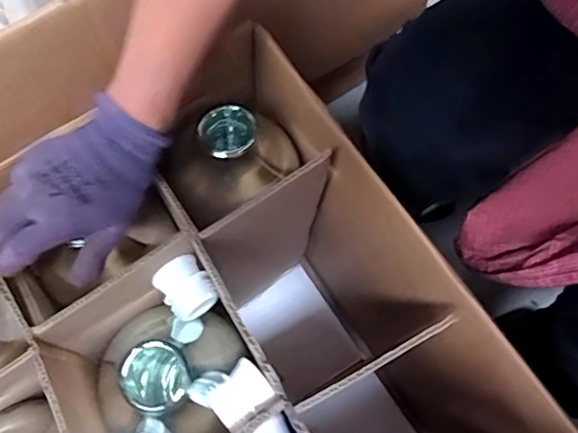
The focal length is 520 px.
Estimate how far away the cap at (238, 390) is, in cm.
40.2
